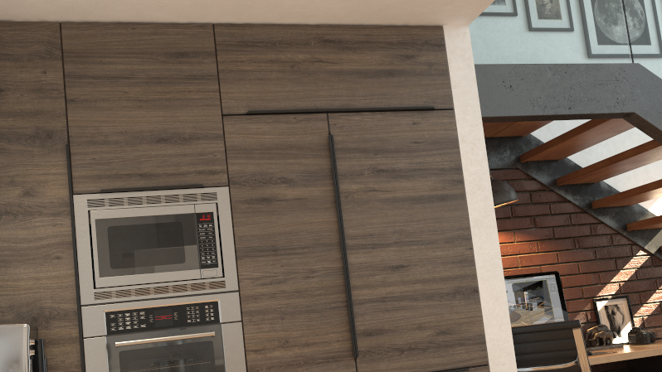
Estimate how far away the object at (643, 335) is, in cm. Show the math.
Endpoints: (628, 335), (655, 335)
True size ≈ 18.1 cm
Size in pixels = 655 - 628 = 27 px
Focal length ≈ 740 px
Distance from the camera = focal length · true size / size in pixels = 740 · 18.1 / 27 = 496.1 cm
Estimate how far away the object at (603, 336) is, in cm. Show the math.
Endpoints: (584, 343), (617, 334)
True size ≈ 22.2 cm
Size in pixels = √((617 - 584)² + (343 - 334)²) = 34 px
Distance from the camera = focal length · true size / size in pixels = 740 · 22.2 / 34 = 483.2 cm
